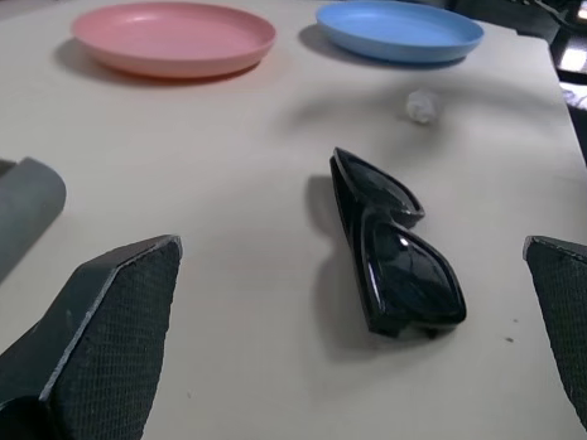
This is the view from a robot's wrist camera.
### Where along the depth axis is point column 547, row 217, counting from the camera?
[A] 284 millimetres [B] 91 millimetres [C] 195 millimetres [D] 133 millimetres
[A]

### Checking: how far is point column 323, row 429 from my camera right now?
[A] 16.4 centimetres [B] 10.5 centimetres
[A]

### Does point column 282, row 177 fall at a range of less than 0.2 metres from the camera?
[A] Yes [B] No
[B]

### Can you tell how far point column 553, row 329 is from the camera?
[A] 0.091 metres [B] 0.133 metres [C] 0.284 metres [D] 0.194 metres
[A]

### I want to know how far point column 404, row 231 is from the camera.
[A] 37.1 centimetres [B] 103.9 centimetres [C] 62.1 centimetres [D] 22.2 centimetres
[D]

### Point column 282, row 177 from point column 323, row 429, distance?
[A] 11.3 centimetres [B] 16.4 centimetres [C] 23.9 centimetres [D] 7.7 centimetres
[B]

